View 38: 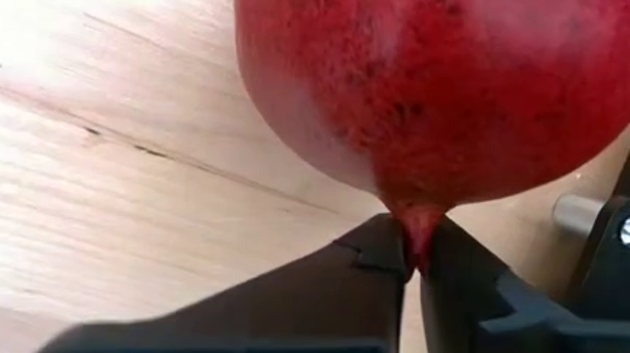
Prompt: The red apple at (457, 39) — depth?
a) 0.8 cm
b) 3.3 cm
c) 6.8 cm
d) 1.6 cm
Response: c

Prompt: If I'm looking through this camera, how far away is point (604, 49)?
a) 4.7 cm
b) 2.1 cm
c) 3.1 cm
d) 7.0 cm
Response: d

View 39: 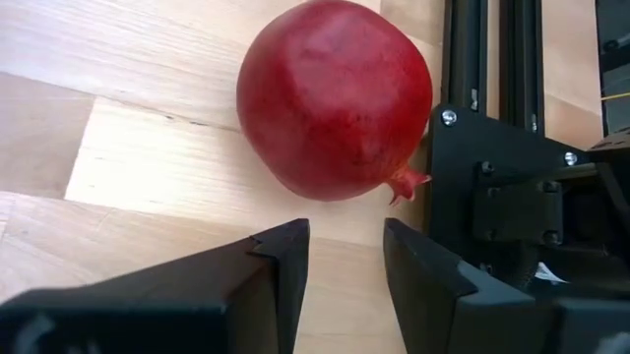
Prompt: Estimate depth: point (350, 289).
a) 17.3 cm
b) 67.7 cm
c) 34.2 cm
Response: a

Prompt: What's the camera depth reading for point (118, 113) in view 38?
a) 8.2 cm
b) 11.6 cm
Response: b

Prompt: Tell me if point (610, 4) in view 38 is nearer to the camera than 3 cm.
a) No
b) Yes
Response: a

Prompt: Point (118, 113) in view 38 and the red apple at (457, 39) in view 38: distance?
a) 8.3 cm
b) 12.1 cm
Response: a

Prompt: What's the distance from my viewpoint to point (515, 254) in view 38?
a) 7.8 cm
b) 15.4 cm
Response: b

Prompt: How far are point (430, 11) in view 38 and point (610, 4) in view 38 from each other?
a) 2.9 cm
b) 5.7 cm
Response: a

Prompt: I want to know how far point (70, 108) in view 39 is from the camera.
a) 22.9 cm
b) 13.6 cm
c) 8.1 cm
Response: b

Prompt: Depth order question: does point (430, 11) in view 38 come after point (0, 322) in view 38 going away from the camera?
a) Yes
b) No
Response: b

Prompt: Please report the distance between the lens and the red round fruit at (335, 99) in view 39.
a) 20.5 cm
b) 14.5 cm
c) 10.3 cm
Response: c

